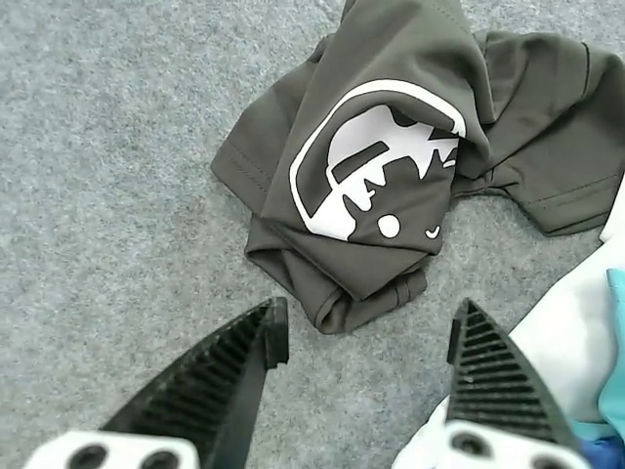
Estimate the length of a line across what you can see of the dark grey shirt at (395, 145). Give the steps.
True span: about 20.2 cm
Edges: (249, 207), (613, 54)
Apparent span = sqrt((613 - 249)^2 + (207 - 54)^2) = 395 px
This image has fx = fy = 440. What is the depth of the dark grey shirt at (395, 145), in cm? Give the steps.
Distance = focal length * true span / apparent span = 440 * 20.2 / 395 = 22.5 cm
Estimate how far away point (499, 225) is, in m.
0.242
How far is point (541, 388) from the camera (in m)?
0.090
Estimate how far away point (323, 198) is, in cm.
20.1
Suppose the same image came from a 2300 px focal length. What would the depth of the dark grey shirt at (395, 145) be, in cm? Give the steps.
Distance = focal length * true span / apparent span = 2300 * 20.2 / 395 = 117.6 cm
